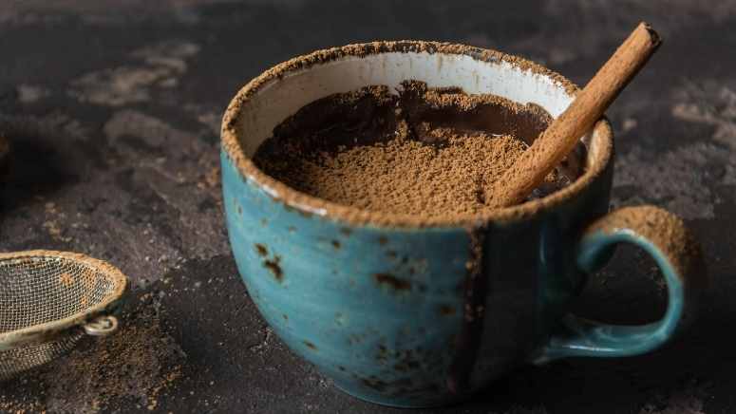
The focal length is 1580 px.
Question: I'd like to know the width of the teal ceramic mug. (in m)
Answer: 0.086

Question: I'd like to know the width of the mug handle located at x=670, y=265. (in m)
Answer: 0.032

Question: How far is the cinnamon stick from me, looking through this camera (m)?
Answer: 0.391

